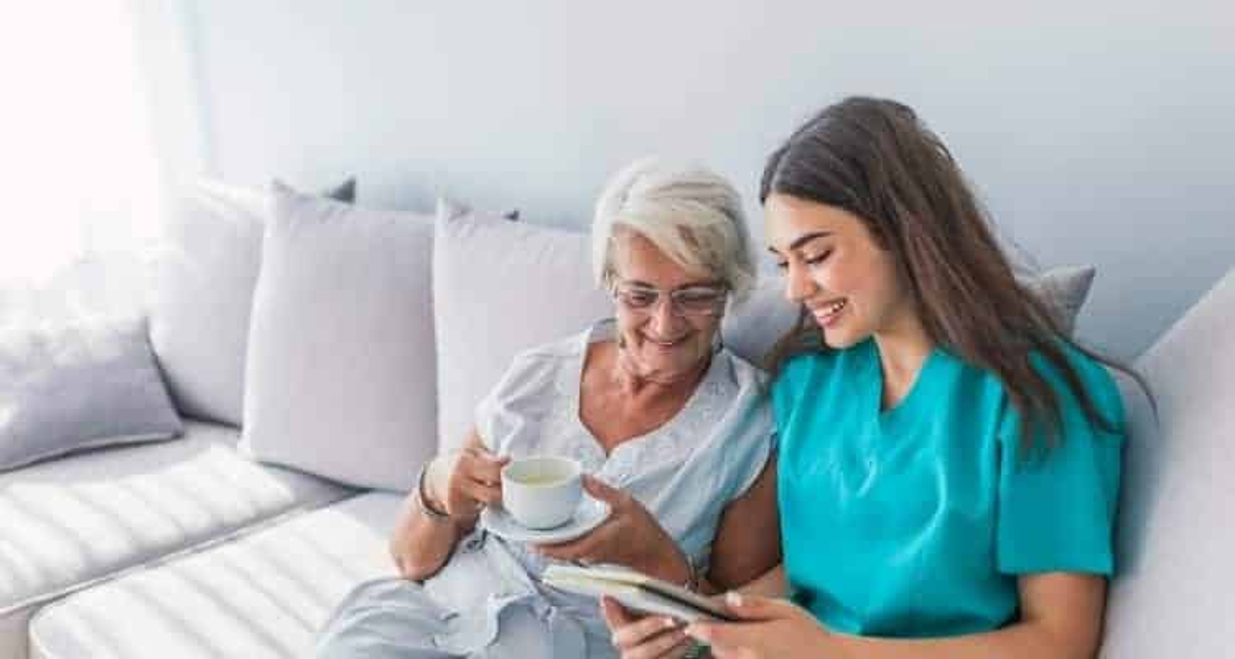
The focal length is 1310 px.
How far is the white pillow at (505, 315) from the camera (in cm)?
207.8
